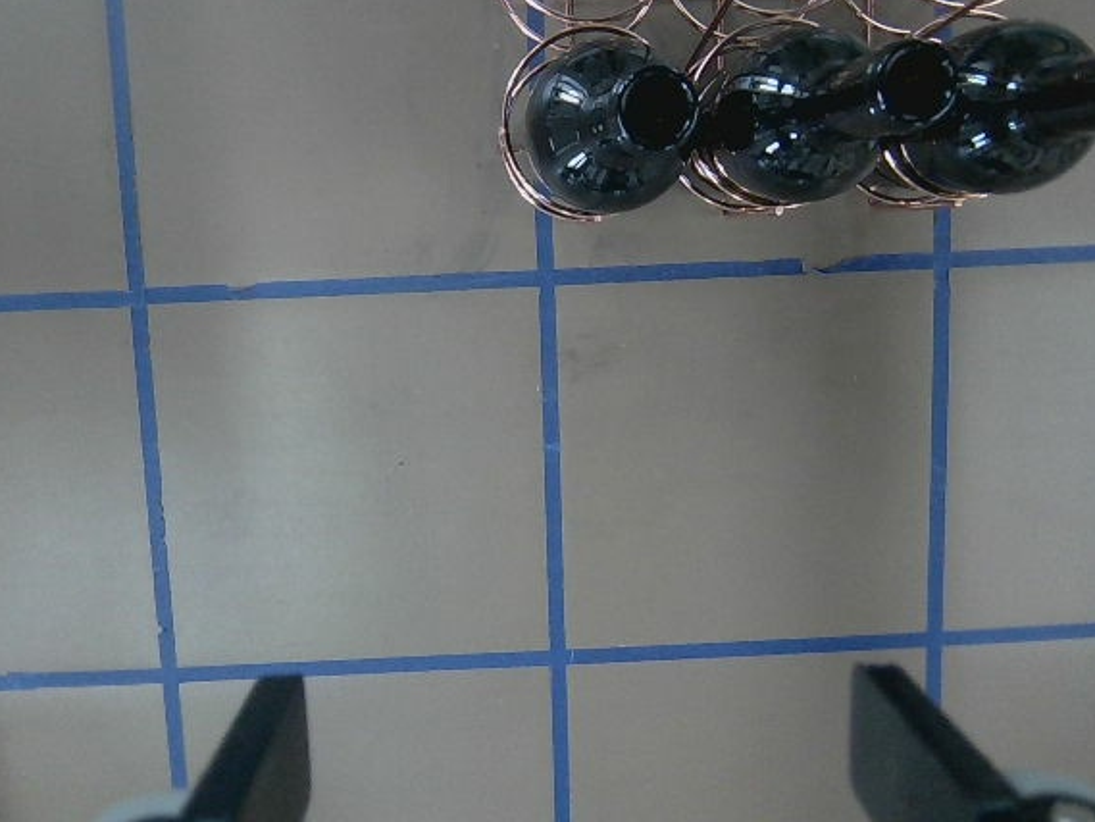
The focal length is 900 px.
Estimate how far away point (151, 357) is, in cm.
54.2
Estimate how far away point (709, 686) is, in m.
0.569
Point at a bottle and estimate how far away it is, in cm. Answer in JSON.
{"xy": [611, 118], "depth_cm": 28.2}
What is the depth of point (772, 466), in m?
0.553
